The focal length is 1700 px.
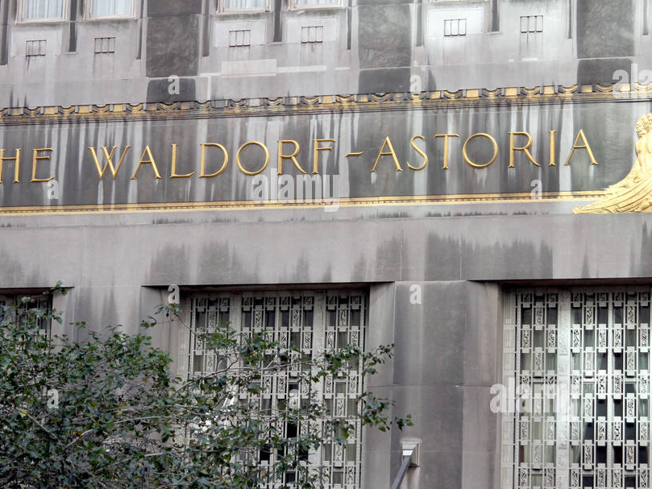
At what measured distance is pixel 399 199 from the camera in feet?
95.1

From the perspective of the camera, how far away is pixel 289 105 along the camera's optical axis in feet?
97.5

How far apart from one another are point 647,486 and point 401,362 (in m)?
4.47

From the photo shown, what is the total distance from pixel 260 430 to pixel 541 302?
25.6 feet

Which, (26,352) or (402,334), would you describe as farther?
(402,334)

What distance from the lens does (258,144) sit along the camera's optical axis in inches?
1169

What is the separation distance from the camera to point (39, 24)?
102 feet

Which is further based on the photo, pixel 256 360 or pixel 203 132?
pixel 203 132

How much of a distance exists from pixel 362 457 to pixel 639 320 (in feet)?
16.9

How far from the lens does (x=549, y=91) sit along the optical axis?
28829 mm

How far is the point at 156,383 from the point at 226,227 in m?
7.62

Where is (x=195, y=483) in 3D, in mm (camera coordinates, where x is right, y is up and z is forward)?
(-1583, -2902, 20567)

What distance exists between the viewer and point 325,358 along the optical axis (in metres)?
22.9

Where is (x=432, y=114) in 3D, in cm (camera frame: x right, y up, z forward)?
(183, 223, 2919)

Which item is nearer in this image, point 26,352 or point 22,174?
point 26,352

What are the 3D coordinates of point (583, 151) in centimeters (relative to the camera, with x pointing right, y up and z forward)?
(431, 157, 2850)

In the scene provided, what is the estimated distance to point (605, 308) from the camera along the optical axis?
28443mm

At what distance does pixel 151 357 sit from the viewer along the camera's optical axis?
2240cm

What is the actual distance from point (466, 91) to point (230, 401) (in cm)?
666

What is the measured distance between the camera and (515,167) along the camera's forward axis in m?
28.7

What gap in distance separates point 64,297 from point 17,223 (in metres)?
1.70
